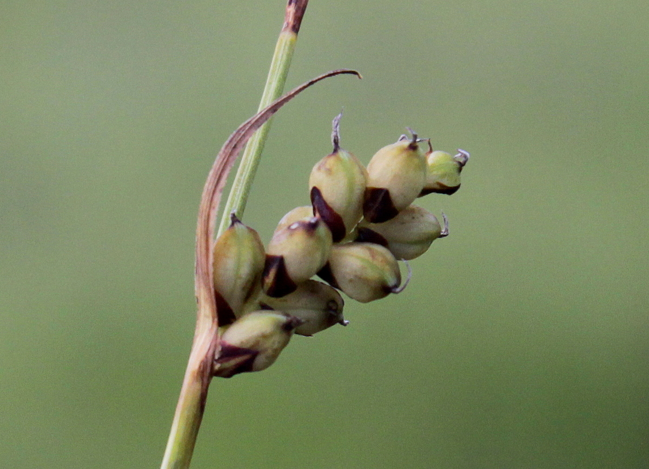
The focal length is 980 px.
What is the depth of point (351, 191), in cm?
3.9
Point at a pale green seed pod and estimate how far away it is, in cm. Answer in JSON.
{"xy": [338, 188], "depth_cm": 3.9}
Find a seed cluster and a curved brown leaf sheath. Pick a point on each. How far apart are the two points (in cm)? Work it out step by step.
Seed cluster: pixel (328, 249), depth ≈ 3.8 cm
Curved brown leaf sheath: pixel (214, 199), depth ≈ 3.7 cm
Difference across the image ≈ 0.5 cm
Depth difference = 3.8 - 3.7 = 0.1 cm
Total distance = sqrt(difference across the image^2 + depth difference^2) = sqrt(0.5^2 + 0.1^2) = 0.5 cm
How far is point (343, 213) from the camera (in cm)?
3.9
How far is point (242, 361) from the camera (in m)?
0.036
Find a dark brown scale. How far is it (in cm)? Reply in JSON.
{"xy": [328, 215], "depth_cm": 3.9}
